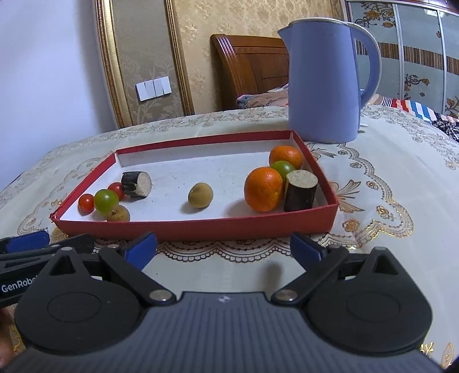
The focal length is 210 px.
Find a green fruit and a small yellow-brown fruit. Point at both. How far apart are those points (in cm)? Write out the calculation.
Green fruit: at (106, 200), depth ≈ 23.8 cm
Small yellow-brown fruit: at (200, 196), depth ≈ 23.1 cm
Gap in the image plane ≈ 12.1 cm
Depth gap = 23.8 - 23.1 = 0.7 cm
Straight-line distance = √(gap in the image plane² + depth gap²) = √(12.1² + 0.7²) = 12.1 cm
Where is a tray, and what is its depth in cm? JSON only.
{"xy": [220, 161], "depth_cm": 33.4}
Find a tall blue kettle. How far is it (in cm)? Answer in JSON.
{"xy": [327, 100], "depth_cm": 32.5}
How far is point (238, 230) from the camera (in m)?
0.183
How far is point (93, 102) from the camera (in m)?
0.858
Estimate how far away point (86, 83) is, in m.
0.798
